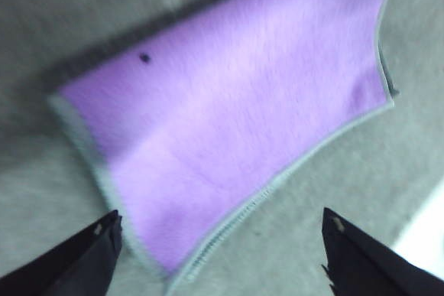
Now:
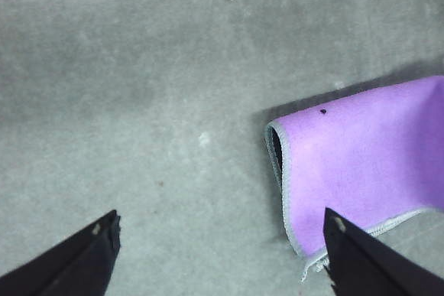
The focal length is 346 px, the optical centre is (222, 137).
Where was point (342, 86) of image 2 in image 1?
[177, 0]
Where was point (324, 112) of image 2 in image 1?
[147, 59]
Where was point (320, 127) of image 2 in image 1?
[145, 87]
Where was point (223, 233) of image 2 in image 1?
hidden
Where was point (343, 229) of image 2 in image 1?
on the gripper
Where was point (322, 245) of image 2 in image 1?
[192, 245]
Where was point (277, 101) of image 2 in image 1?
[64, 50]
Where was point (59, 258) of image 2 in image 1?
on the gripper
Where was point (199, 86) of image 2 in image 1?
out of view
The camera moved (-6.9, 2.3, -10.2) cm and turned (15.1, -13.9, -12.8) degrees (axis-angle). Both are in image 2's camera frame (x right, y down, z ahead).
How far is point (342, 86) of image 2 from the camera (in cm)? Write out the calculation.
In image 1: (177, 0)
Lens distortion: small
With the camera's turn undone = (177, 0) rotated by (-15.1, 13.9, 12.8) degrees = (281, 100)
Parallax in x = 281 - 342 = -61 px
Pixels from centre = 281 - 222 = 59 px
Depth = (focal length * move right - pixels from centre * move ahead) / parallax = (346 * (-6.9) - 59 * (-10.2)) / (-61) = (-2387.4 - (-601.8)) / (-61) = -1785.6 / (-61) = 29.3 cm
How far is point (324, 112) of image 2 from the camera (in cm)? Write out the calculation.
In image 1: (147, 59)
Lens distortion: small
With the camera's turn undone = (147, 59) rotated by (-15.1, 13.9, 12.8) degrees = (241, 147)
Parallax in x = 241 - 324 = -83 px
Pixels from centre = 241 - 222 = 19 px
Depth = (focal length * move right - pixels from centre * move ahead) / parallax = (346 * (-6.9) - 19 * (-10.2)) / (-83) = (-2387.4 - (-193.8)) / (-83) = -2193.6 / (-83) = 26.4 cm
